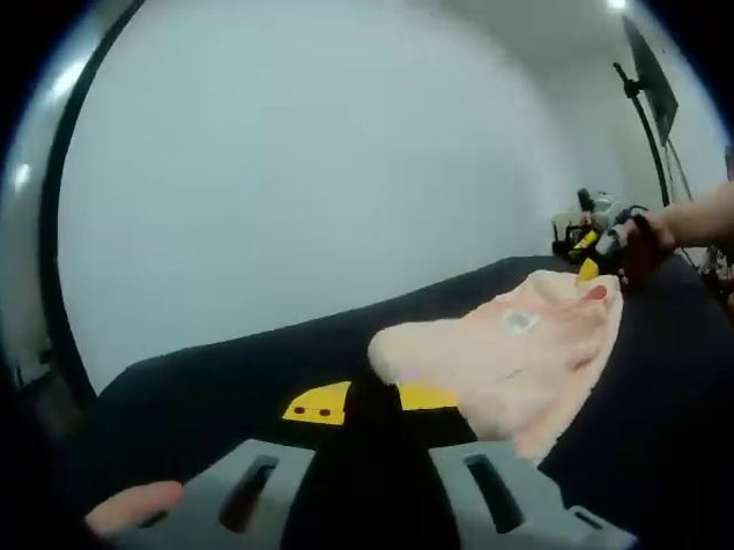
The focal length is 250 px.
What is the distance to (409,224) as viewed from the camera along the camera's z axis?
0.588 meters

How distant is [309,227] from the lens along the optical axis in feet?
1.565

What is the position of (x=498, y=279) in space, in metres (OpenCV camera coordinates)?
(0.305, 0.009, 0.509)

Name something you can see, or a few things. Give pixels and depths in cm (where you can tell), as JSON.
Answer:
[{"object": "towel", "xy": [518, 350]}, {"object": "black-covered worktop", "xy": [205, 385], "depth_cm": 22.8}]

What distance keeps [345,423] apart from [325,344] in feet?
0.845

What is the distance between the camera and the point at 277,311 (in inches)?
17.72

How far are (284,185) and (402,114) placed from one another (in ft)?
1.316

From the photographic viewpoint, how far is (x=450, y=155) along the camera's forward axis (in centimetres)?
65.7

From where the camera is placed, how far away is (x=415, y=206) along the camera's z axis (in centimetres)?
59.5

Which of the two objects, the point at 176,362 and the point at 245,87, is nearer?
the point at 176,362

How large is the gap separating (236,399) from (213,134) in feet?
1.591

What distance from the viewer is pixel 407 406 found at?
0.085 metres

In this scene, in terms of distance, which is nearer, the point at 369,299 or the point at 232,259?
the point at 232,259

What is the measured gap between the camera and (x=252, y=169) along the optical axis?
417mm

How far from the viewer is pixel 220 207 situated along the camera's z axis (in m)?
0.391

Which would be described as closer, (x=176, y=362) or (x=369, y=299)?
(x=176, y=362)

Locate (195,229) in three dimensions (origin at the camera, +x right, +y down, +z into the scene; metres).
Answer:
(-0.318, -0.085, 0.369)

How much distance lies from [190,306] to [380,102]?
26.37 inches
